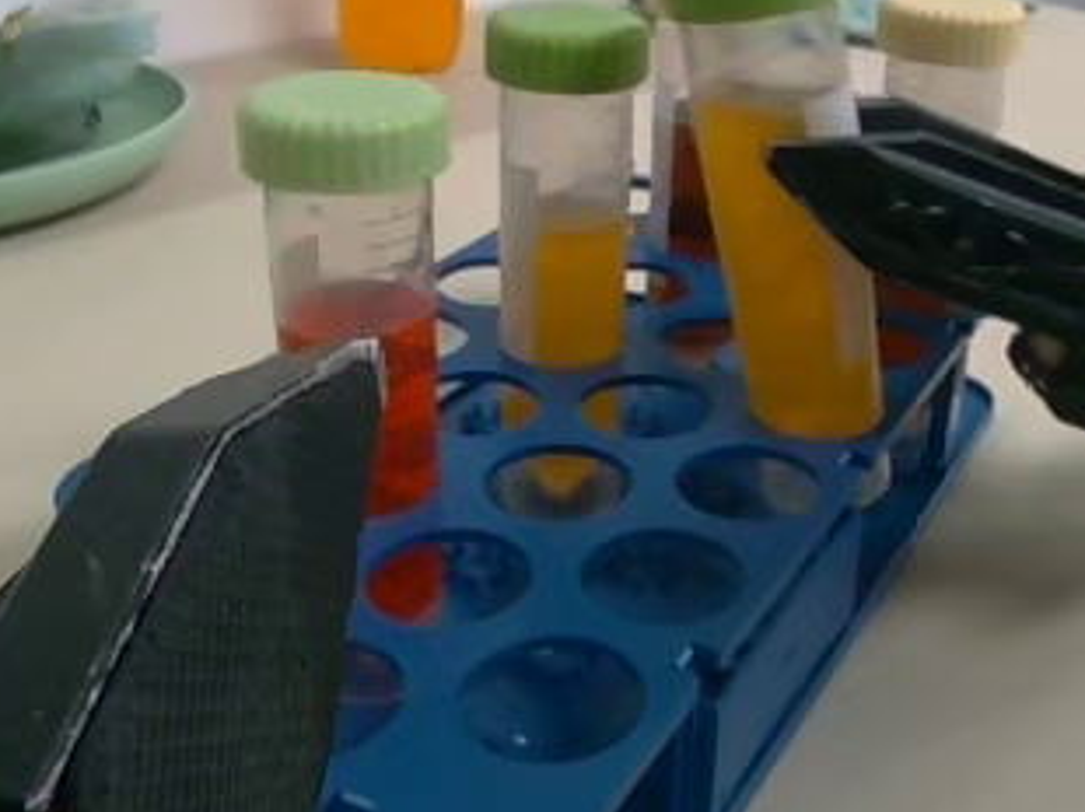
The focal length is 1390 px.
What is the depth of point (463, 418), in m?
0.293
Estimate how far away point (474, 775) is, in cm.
18.9
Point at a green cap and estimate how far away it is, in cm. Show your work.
Position in the image: (330, 131)
Endpoints: (239, 131), (446, 131)
Size in the image = 446 - 239 = 207 px
Real size ~ 3.3 cm
Depth = focal length * real size / size in the image = 1390 * 3.3 / 207 = 22.2 cm
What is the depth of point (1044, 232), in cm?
25.3
